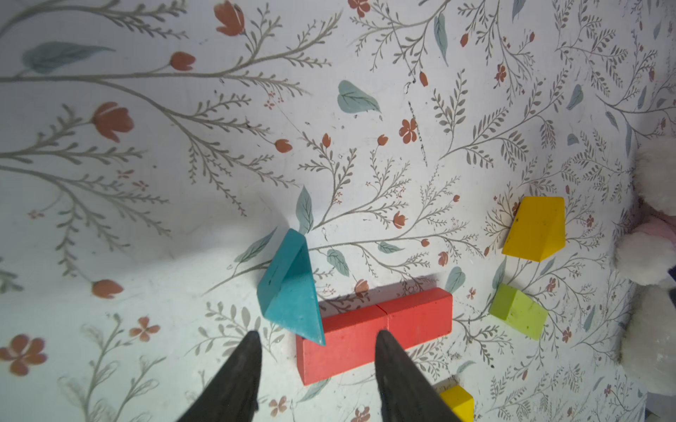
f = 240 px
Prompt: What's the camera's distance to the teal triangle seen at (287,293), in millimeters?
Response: 115

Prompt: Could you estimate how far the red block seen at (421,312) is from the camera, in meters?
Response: 0.167

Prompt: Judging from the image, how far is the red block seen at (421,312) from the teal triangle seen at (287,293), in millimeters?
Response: 106

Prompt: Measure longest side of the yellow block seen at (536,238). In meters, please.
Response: 0.054

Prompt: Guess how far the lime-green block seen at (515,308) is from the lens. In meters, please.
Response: 0.207

